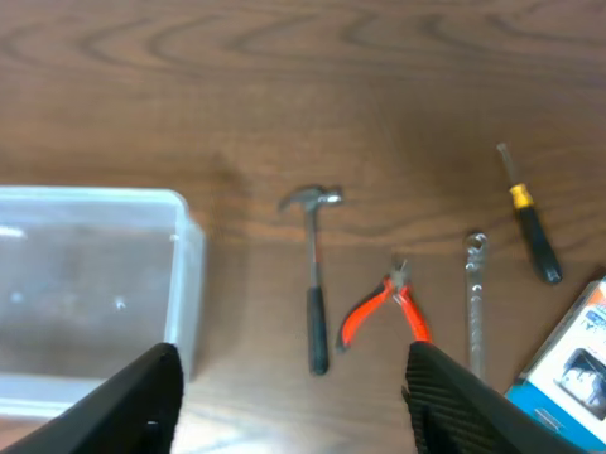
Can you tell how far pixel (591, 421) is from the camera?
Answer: 0.350 m
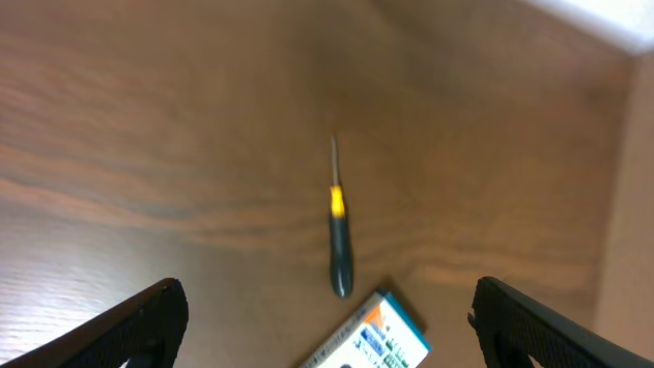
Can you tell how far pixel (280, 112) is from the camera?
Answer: 0.310 m
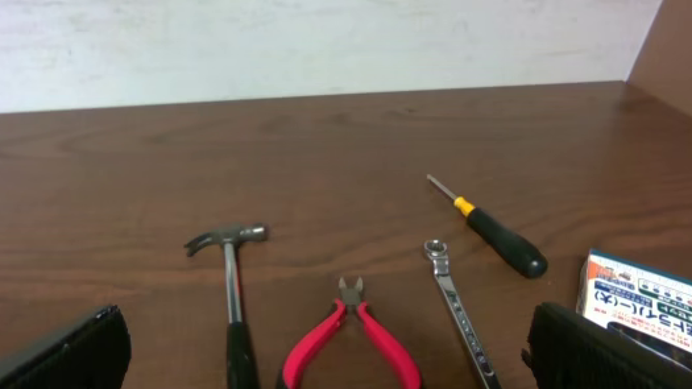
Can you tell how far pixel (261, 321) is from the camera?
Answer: 0.296 m
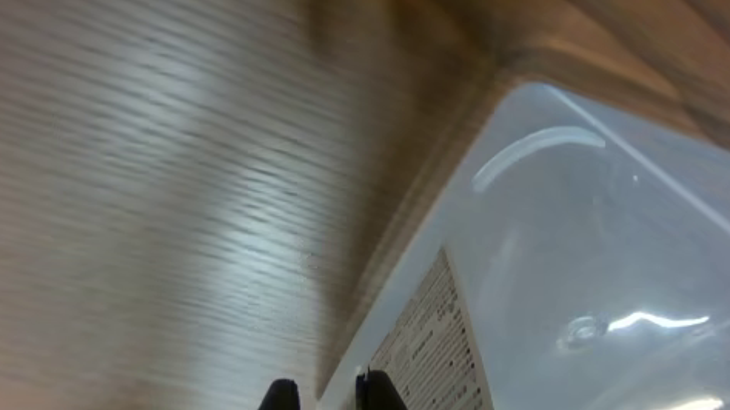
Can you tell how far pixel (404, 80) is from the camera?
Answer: 0.128 m
